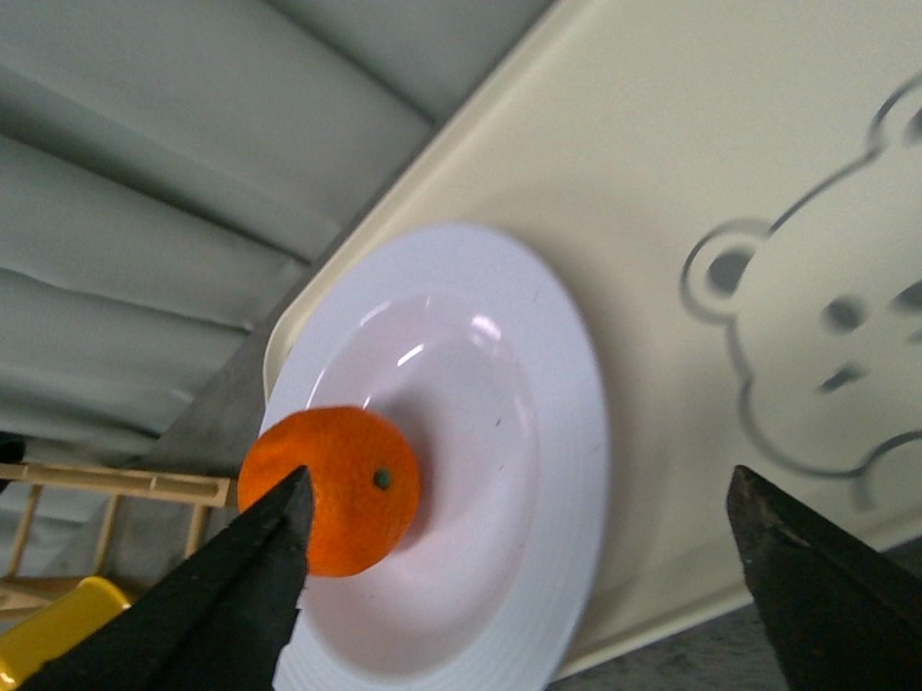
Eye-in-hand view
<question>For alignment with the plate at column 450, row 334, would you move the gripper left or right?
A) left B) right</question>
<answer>A) left</answer>
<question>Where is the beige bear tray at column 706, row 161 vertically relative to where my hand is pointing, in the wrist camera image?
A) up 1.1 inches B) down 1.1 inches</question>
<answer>A) up 1.1 inches</answer>
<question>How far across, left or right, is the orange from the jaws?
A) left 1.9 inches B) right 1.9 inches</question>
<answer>A) left 1.9 inches</answer>
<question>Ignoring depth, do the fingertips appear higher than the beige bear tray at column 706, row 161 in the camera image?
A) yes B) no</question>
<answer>B) no</answer>
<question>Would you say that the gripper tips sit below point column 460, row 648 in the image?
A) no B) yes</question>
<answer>A) no</answer>
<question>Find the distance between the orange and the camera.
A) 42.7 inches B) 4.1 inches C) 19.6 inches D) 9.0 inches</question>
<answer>D) 9.0 inches</answer>
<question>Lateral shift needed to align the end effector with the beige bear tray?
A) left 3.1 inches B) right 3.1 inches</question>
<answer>B) right 3.1 inches</answer>
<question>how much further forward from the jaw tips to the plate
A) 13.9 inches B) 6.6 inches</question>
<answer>B) 6.6 inches</answer>
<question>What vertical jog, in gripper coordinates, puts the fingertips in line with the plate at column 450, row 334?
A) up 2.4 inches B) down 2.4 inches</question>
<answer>B) down 2.4 inches</answer>
